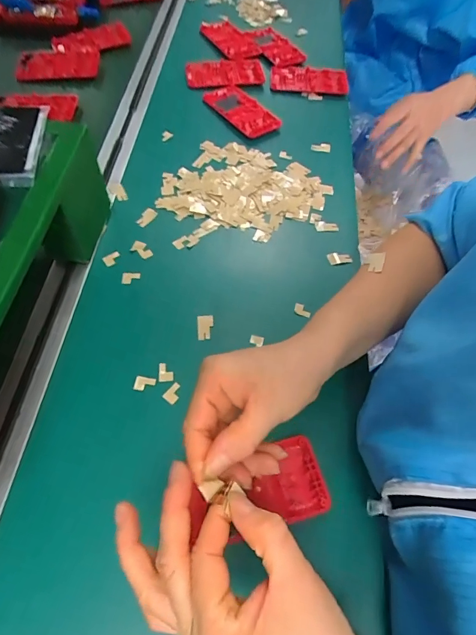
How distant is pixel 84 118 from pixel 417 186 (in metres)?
0.613

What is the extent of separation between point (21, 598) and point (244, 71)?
0.720 metres

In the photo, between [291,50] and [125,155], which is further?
[291,50]

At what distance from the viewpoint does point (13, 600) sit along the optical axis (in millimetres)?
287

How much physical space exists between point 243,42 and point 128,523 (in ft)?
2.466

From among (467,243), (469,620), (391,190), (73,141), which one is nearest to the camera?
(469,620)

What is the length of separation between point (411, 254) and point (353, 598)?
0.281 meters

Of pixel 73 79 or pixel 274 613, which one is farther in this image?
pixel 73 79

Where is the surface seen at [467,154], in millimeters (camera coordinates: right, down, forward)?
(444, -315, 742)

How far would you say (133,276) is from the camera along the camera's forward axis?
0.418m

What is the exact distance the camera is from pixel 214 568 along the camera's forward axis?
0.185 m

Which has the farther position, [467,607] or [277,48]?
[277,48]

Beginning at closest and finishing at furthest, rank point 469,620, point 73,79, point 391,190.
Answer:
point 469,620 < point 73,79 < point 391,190

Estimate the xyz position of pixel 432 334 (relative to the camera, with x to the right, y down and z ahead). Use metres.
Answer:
(0.133, 0.012, 0.263)

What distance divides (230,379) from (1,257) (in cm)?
20.4

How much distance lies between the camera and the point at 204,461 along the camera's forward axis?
0.220 m

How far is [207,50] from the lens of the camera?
666 millimetres

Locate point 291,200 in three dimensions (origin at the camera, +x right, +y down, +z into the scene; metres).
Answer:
(0.068, -0.148, 0.485)

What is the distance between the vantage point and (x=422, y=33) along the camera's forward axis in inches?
28.88

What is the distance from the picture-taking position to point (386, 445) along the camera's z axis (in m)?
0.267

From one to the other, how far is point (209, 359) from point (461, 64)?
0.736m

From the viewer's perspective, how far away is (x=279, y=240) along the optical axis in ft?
1.510

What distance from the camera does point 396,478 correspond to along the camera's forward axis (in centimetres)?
23.5
